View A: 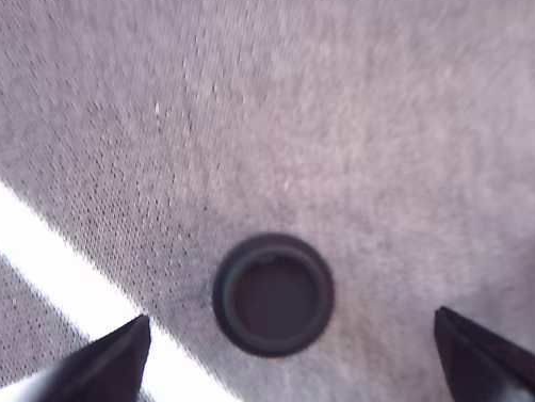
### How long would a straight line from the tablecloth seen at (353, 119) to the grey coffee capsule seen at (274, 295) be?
77mm

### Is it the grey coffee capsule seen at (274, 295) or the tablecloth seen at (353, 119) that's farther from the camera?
the tablecloth

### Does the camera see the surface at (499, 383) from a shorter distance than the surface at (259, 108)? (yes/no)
yes

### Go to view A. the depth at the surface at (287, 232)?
177mm

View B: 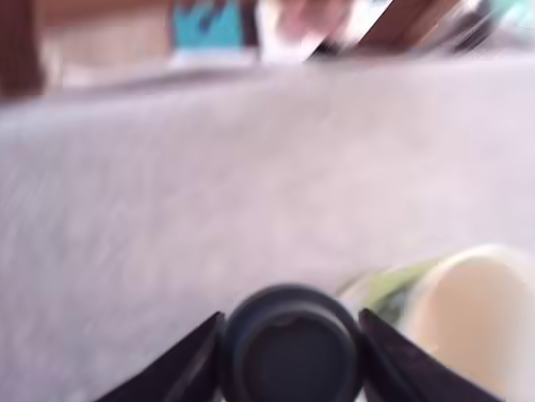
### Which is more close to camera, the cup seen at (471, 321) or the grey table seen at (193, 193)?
the grey table

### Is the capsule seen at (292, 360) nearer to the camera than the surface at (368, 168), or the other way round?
the capsule seen at (292, 360)

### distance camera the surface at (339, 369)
109mm

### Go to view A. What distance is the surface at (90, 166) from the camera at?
169mm

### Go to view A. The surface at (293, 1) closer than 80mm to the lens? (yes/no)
no

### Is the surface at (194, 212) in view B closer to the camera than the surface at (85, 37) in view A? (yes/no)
no

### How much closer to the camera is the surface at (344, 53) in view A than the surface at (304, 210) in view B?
48mm

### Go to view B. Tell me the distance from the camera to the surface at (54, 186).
190mm

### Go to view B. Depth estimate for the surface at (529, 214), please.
278mm

